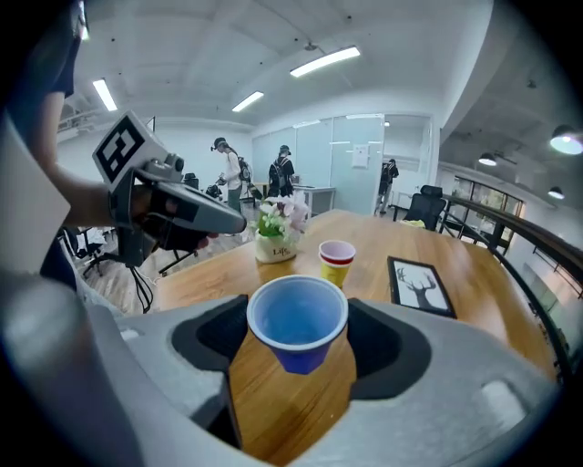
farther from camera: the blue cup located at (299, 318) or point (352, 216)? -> Point (352, 216).
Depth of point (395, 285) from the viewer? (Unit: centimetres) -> Approximately 26.5 cm.
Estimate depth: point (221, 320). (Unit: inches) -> Approximately 2.4 in.
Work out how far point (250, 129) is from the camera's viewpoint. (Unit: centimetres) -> Approximately 429.5 cm.
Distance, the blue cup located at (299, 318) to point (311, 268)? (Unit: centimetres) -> Approximately 25.0 cm.
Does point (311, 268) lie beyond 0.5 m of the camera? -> No.
